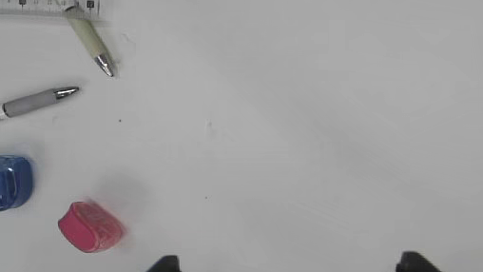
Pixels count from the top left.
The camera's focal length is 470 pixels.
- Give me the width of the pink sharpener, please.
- ~4.0 cm
